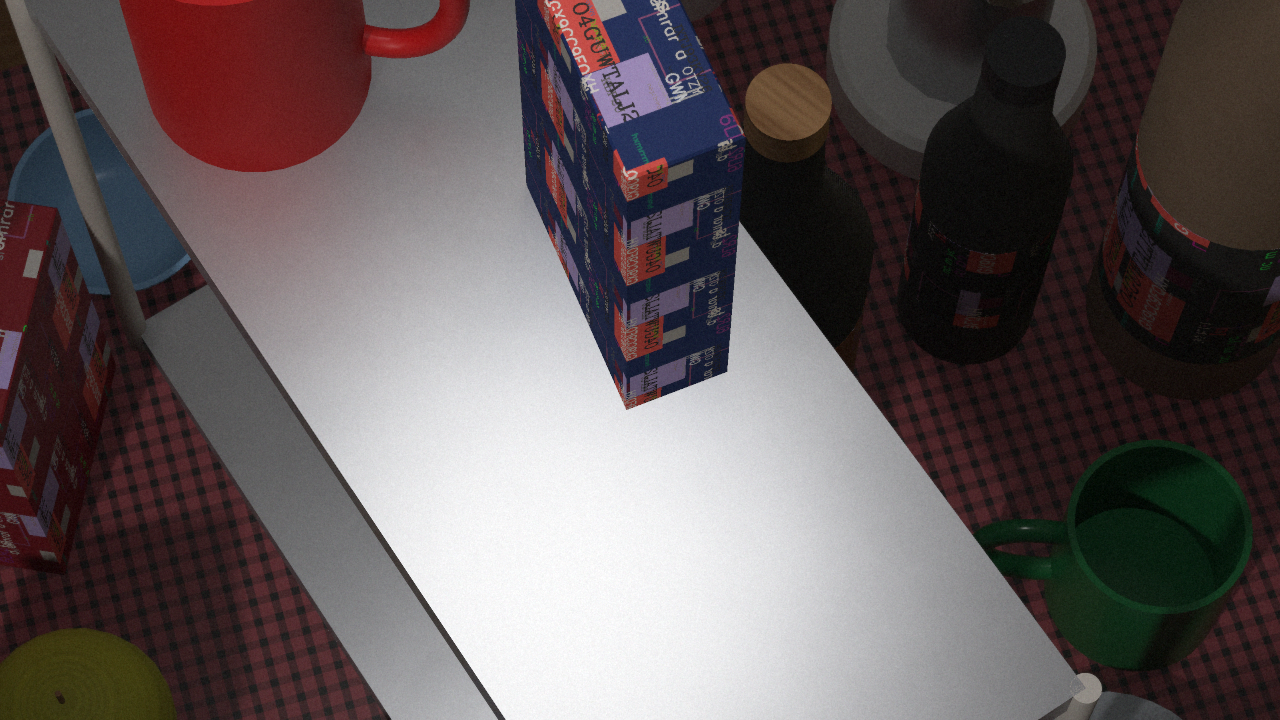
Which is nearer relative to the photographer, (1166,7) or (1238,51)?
(1238,51)

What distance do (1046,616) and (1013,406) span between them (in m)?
0.096

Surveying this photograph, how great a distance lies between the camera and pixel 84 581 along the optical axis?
1359mm

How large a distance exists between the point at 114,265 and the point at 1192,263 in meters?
0.438

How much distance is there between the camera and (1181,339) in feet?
4.390

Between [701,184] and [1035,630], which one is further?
[1035,630]

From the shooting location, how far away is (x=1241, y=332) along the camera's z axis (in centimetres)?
132.7

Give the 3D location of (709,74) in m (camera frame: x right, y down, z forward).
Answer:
(0.020, -0.081, 0.906)

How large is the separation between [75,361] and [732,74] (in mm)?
332

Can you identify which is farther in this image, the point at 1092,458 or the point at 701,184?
the point at 1092,458

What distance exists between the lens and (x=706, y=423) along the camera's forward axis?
1.050 metres

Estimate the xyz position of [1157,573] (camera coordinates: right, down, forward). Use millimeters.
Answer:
(219, 90, 1358)

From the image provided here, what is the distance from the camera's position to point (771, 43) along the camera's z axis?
4.792ft

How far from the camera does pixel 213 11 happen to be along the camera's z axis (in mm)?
982

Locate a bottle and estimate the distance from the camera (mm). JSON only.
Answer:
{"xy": [989, 203], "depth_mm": 1262}

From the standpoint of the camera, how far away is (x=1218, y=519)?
1.328 metres

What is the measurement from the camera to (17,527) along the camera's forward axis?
4.295 feet

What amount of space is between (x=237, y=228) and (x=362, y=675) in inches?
12.09

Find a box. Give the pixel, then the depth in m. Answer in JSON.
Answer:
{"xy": [635, 182], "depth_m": 0.896}
